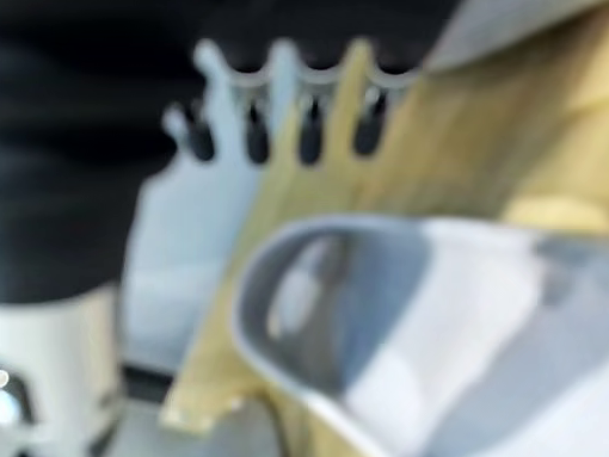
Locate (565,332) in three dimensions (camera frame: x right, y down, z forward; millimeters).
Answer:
(90, 36, 134)

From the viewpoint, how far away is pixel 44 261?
7.4cm

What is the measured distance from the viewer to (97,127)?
0.204 ft

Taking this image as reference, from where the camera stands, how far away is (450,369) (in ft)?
0.560

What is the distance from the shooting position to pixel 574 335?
0.432ft

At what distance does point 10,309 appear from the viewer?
0.079 meters

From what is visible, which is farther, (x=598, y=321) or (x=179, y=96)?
(x=598, y=321)

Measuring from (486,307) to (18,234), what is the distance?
161 millimetres

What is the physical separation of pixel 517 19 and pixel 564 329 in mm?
131

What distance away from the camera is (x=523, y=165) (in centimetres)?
17.7

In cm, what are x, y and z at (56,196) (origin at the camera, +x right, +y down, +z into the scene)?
(-4.3, -0.6, 6.4)

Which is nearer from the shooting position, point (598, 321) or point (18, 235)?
point (18, 235)

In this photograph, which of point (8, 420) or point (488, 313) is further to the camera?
point (488, 313)

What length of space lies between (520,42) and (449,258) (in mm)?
114

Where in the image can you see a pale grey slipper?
[450, 341]

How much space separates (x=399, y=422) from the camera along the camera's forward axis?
7.14 inches

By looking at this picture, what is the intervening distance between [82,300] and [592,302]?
15.0 cm

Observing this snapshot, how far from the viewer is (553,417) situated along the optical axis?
0.133 m
